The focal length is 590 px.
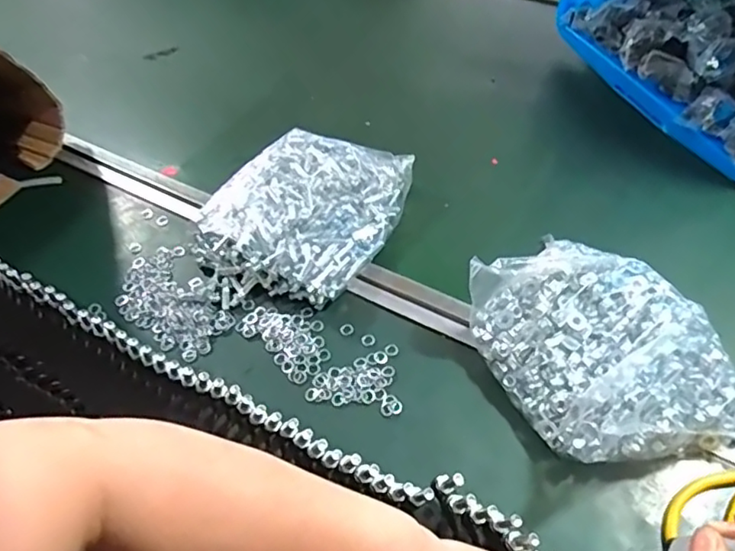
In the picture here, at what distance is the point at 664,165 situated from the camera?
678mm

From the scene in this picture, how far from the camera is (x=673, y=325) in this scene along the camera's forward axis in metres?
0.476

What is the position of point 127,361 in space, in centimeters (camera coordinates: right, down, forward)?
(-21.1, 7.6, 53.9)

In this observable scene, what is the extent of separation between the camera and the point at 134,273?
640mm

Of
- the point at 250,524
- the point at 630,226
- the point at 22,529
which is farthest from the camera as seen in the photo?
the point at 630,226

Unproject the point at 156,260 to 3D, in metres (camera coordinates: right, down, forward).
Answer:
(-0.224, -0.016, 0.650)

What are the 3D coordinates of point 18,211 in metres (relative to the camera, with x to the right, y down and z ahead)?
(-0.410, -0.075, 0.730)

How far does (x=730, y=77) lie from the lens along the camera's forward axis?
685 millimetres

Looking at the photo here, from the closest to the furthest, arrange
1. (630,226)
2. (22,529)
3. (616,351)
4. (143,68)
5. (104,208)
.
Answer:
(22,529), (616,351), (630,226), (104,208), (143,68)

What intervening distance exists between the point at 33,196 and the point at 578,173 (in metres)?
0.650

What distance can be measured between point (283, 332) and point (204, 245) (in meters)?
0.134

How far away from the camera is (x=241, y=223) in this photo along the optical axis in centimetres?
61.8

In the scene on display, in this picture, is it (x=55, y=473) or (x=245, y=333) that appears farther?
(x=245, y=333)

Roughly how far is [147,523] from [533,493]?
29.7 centimetres

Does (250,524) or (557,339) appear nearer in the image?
(250,524)

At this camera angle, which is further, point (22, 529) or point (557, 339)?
point (557, 339)

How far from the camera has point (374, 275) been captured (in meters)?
0.603

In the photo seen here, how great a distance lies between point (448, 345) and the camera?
0.549m

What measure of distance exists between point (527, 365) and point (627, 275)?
12.0cm

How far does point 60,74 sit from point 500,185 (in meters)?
0.645

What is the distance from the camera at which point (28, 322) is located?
23.02 inches

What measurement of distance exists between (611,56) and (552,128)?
0.157m

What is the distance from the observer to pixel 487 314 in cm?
52.2
